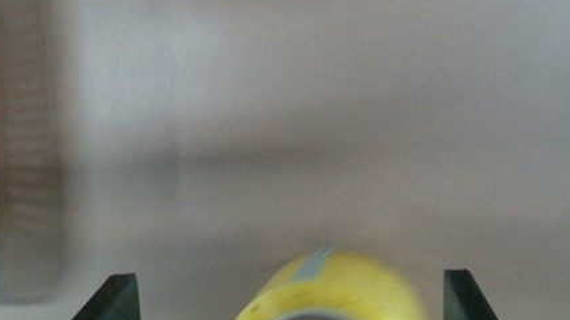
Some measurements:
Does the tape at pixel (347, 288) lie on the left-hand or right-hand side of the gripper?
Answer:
right
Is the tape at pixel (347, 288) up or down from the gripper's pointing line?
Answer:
down
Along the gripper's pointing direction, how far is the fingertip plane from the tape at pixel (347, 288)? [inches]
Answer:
3.4
